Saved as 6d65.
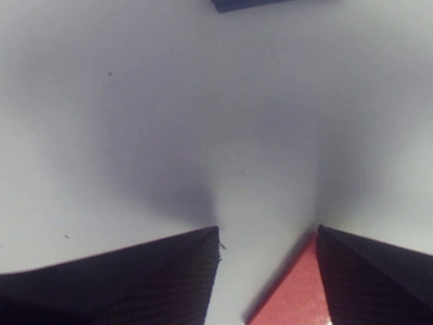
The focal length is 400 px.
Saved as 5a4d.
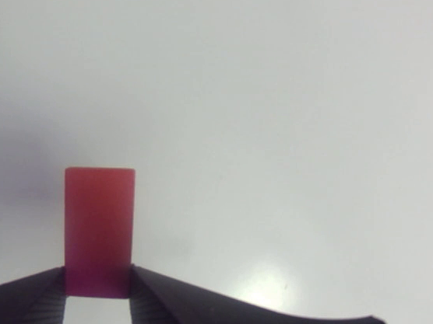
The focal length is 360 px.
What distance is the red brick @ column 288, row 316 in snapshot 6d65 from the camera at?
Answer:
12.0 centimetres.
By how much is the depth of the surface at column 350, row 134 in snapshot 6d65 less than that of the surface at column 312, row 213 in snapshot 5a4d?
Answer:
8.1 centimetres.
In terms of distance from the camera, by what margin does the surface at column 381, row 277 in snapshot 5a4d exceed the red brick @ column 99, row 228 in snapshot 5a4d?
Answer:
9.3 centimetres.
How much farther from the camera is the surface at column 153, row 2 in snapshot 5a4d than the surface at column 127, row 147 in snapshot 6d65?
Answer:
4.8 centimetres.
